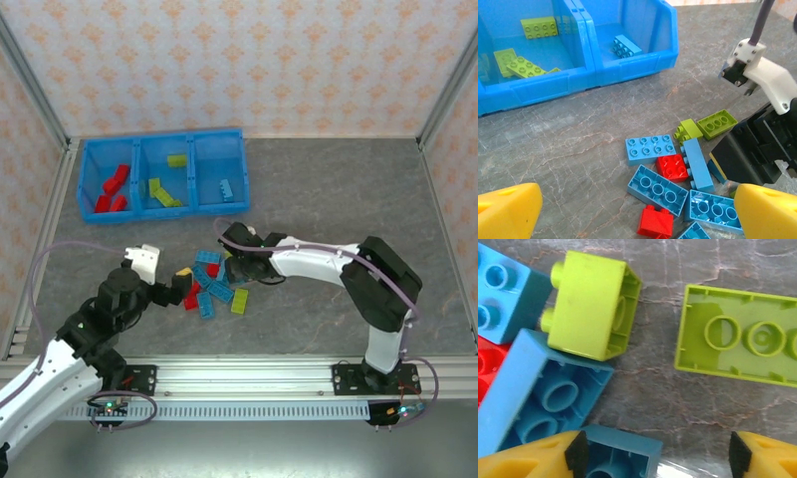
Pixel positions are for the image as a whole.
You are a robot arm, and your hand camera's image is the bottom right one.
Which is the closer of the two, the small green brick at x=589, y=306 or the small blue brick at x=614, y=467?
the small green brick
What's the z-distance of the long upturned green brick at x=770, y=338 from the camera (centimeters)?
9.3 centimeters
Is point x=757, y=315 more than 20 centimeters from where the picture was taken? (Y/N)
N
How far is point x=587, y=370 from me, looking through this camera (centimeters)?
10.2 centimeters
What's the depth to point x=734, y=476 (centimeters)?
8.8 centimeters
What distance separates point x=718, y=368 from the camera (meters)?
0.099 meters
